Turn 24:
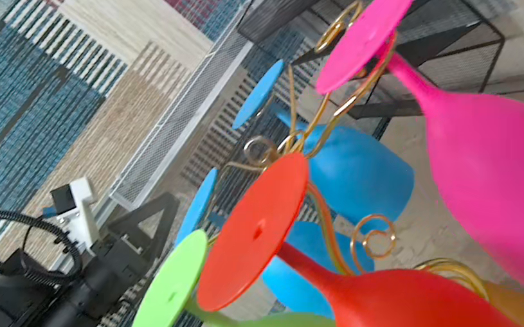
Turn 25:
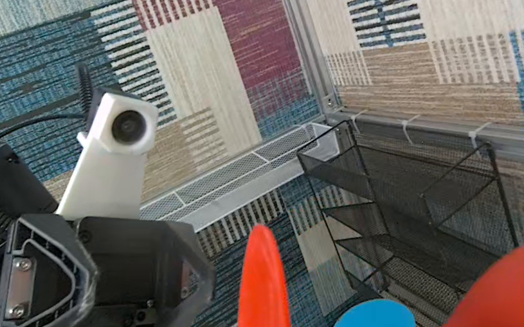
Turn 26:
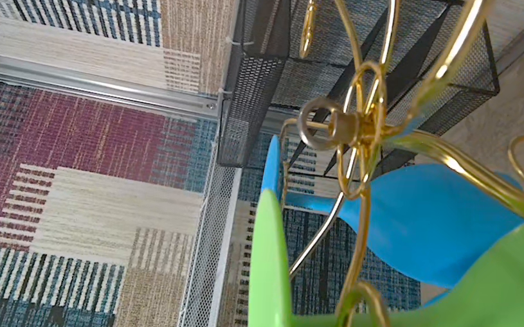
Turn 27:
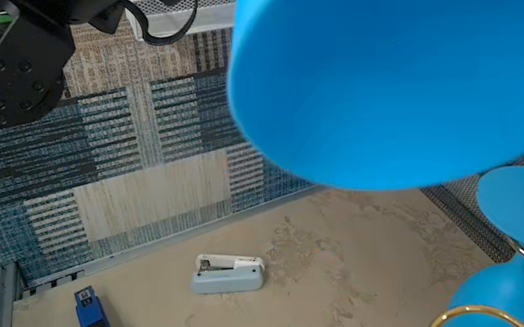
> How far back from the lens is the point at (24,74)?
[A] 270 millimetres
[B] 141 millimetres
A
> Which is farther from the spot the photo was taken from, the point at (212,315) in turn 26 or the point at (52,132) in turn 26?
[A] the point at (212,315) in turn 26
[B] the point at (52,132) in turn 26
B
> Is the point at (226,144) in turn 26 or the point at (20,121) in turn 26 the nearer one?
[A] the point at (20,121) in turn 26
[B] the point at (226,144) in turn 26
B
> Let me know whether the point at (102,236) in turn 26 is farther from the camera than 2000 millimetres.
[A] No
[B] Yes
A
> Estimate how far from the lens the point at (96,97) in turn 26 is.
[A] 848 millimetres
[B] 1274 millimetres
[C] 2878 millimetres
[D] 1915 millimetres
A
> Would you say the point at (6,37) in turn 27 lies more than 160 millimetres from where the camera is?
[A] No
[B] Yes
B
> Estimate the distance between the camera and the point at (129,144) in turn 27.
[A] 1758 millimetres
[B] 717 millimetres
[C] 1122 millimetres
B
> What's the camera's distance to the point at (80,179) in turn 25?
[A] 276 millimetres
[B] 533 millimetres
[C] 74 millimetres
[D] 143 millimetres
A
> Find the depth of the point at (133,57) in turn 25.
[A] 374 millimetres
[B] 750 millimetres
B
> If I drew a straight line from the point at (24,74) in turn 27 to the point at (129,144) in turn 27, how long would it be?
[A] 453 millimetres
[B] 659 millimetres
A
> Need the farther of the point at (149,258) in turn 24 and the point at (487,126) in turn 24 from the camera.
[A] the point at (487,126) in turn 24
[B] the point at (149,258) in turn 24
B
